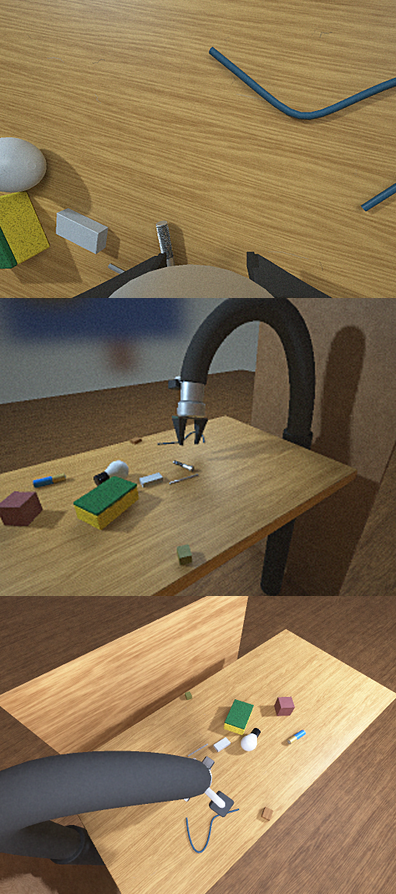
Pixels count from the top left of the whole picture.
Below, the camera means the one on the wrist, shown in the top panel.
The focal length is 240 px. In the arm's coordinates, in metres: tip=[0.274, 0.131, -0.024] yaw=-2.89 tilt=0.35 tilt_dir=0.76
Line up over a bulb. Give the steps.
Bulb: pixel (12, 165)
Spot straight below the gripper: (224, 231)
Gap right in the picture ≈ -0.167 m
Gap up in the picture ≈ 0.054 m
Picture right, in the arm's axes = (cos(yaw), sin(yaw)) = (cos(-2.89), sin(-2.89)) = (-0.969, -0.249)
Picture up, in the arm's axes = (-sin(yaw), cos(yaw)) = (0.249, -0.969)
Move = gap right · picture right + gap up · picture up = -0.167 · (-0.969, -0.249) + 0.054 · (0.249, -0.969) = (0.175, -0.011) m
New position = tip + move = (0.274, 0.131) + (0.175, -0.011) = (0.449, 0.120) m
Length of the move = √(0.175² + (-0.011)²) = 0.175 m
Lined up before the move (within 0.02 m)? 0.175 ≥ 0.02, so no
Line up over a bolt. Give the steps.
Bolt: pixel (165, 241)
Spot straight below the gripper: (224, 231)
Gap right in the picture ≈ -0.048 m
Gap up in the picture ≈ -0.011 m
Picture right, in the arm's axes = (cos(yaw), sin(yaw)) = (cos(-2.89), sin(-2.89)) = (-0.969, -0.249)
Picture up, in the arm's axes = (-sin(yaw), cos(yaw)) = (0.249, -0.969)
Move = gap right · picture right + gap up · picture up = -0.048 · (-0.969, -0.249) + (-0.011) · (0.249, -0.969) = (0.044, 0.023) m
New position = tip + move = (0.274, 0.131) + (0.044, 0.023) = (0.318, 0.154) m
Length of the move = √(0.044² + 0.023²) = 0.050 m
Lined up before the move (within 0.02 m)? 0.050 ≥ 0.02, so no
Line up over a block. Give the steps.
Block: pixel (81, 230)
Spot straight below the gripper: (224, 231)
Gap right in the picture ≈ -0.136 m
Gap up in the picture ≈ -0.012 m
Picture right, in the arm's axes = (cos(yaw), sin(yaw)) = (cos(-2.89), sin(-2.89)) = (-0.969, -0.249)
Picture up, in the arm's axes = (-sin(yaw), cos(yaw)) = (0.249, -0.969)
Move = gap right · picture right + gap up · picture up = -0.136 · (-0.969, -0.249) + (-0.012) · (0.249, -0.969) = (0.129, 0.045) m
New position = tip + move = (0.274, 0.131) + (0.129, 0.045) = (0.403, 0.176) m
Length of the move = √(0.129² + 0.045²) = 0.137 m
Lined up before the move (within 0.02 m)? 0.137 ≥ 0.02, so no
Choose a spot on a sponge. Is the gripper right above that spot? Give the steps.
Sponge: pixel (11, 231)
Spot straight below the gripper: (224, 231)
Gap right in the picture ≈ -0.206 m
Gap up in the picture ≈ -0.015 m
Picture right, in the arm's axes = (cos(yaw), sin(yaw)) = (cos(-2.89), sin(-2.89)) = (-0.969, -0.249)
Picture up, in the arm's axes = (-sin(yaw), cos(yaw)) = (0.249, -0.969)
Move = gap right · picture right + gap up · picture up = -0.206 · (-0.969, -0.249) + (-0.015) · (0.249, -0.969) = (0.196, 0.066) m
New position = tip + move = (0.274, 0.131) + (0.196, 0.066) = (0.470, 0.197) m
Length of the move = √(0.196² + 0.066²) = 0.207 m
Lined up (within 0.02 m)? 0.207 ≥ 0.02, so no
